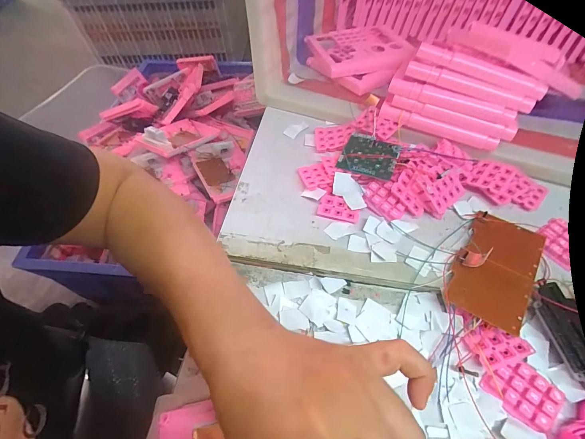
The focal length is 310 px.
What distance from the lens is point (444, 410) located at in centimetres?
28.1

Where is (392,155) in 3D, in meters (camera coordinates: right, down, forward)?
(0.131, -0.084, 0.410)

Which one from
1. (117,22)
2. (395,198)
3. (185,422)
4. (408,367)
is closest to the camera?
(408,367)

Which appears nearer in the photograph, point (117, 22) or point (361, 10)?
point (361, 10)

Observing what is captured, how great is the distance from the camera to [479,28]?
1.521ft

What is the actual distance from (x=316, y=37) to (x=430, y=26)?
8.92 inches

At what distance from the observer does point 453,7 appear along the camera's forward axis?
1.841 ft

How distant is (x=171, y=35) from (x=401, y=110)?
157.7cm

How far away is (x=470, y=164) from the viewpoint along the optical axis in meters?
0.406

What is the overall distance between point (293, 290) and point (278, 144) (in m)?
0.230

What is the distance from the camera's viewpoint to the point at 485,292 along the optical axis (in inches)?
12.47

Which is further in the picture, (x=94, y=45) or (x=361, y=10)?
(x=94, y=45)

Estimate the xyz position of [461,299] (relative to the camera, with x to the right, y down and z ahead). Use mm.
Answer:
(170, 81, 315)

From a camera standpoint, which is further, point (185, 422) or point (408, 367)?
point (185, 422)

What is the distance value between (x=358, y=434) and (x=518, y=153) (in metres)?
0.433

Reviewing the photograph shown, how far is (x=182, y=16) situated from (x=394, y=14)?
51.48 inches

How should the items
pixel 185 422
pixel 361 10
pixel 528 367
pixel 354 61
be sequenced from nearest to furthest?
1. pixel 185 422
2. pixel 528 367
3. pixel 354 61
4. pixel 361 10

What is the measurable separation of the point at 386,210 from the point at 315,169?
4.34 inches

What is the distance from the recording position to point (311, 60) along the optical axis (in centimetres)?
55.0

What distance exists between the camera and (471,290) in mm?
319

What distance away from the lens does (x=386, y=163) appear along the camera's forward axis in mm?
404

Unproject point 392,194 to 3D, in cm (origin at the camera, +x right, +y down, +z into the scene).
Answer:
(12.5, -3.1, 38.9)

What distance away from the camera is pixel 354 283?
0.354 metres
